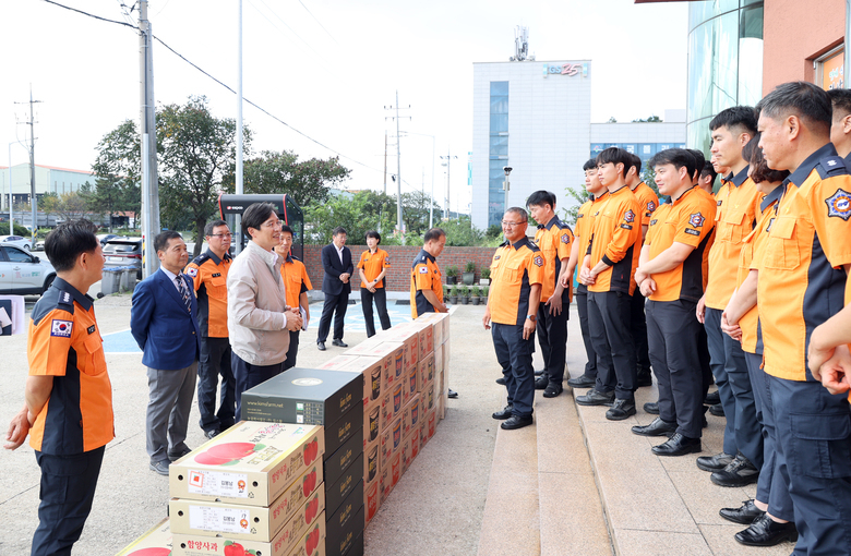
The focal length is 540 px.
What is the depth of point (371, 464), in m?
3.268
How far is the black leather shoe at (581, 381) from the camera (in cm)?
535.9
